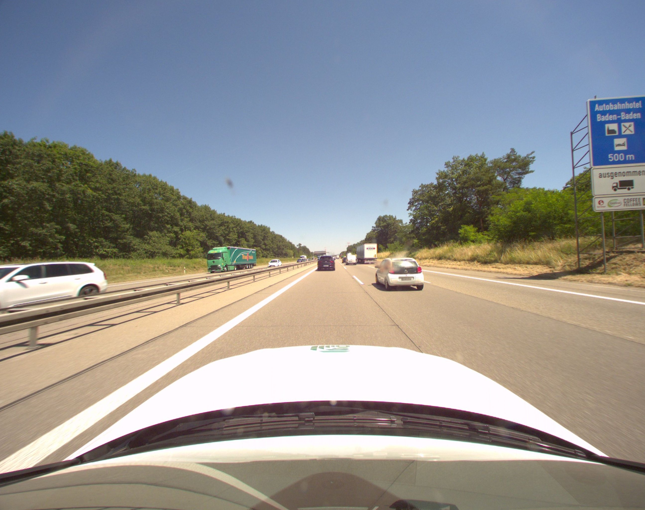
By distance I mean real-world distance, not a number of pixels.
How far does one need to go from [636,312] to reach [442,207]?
4227 cm

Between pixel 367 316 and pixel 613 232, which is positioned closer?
pixel 367 316

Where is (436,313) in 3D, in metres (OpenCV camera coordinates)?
(2.89, 1.54, 6.34)

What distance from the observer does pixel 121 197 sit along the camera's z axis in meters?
44.9

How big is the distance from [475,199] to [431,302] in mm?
42920

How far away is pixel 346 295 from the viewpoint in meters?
9.44

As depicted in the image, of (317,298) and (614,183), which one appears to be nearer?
(317,298)

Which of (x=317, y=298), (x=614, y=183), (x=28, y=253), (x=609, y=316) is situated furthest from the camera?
(x=28, y=253)

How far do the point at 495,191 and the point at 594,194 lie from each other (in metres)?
30.2

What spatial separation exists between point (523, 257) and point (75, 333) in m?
25.3

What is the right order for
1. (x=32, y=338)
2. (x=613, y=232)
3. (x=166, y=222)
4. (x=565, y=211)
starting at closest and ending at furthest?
(x=32, y=338) → (x=613, y=232) → (x=565, y=211) → (x=166, y=222)

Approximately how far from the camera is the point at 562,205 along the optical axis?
19.2 metres

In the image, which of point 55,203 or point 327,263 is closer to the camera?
point 327,263

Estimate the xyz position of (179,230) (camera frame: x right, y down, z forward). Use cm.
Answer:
(-3500, -537, 5737)

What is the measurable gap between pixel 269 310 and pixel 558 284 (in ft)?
46.1

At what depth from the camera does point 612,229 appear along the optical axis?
15709mm

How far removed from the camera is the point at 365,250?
4559 centimetres

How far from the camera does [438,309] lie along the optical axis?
22.0ft

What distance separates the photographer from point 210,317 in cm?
621

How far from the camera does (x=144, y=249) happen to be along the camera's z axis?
46182 mm

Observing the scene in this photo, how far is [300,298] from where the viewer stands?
904cm

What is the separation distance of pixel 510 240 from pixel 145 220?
2472 inches

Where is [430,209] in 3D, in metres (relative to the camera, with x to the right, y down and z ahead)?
(21.05, -8.79, 49.06)
